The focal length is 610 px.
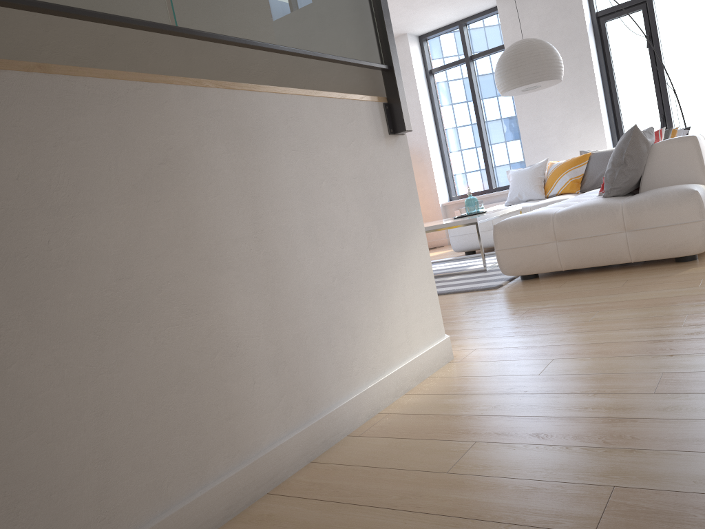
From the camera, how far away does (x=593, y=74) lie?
7.24 metres

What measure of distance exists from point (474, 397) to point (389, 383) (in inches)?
11.3

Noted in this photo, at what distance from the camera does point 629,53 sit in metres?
7.40

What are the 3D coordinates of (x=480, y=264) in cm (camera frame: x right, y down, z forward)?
(113, 0, 537)

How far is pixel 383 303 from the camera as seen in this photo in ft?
6.92

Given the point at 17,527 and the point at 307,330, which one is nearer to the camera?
the point at 17,527

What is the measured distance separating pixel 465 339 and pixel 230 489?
1548mm

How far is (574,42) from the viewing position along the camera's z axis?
7295mm

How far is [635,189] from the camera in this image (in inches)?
175

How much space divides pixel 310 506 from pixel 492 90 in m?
7.86

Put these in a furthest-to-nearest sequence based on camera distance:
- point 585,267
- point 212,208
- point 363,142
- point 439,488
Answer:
1. point 585,267
2. point 363,142
3. point 212,208
4. point 439,488

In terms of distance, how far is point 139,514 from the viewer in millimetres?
1256

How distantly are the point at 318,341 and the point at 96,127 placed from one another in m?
0.85

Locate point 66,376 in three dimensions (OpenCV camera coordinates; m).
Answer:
(-0.55, 0.21, 1.17)

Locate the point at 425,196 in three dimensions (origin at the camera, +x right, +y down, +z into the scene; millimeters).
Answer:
(1039, -970, 8737)

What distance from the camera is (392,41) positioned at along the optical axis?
228 cm

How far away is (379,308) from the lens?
2087 mm

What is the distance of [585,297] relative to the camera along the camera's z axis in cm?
313

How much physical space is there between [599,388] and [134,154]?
142 centimetres

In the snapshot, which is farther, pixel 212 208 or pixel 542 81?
pixel 542 81

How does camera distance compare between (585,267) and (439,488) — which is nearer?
(439,488)

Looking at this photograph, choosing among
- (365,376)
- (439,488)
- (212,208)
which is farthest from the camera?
(365,376)

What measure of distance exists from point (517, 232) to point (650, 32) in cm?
480
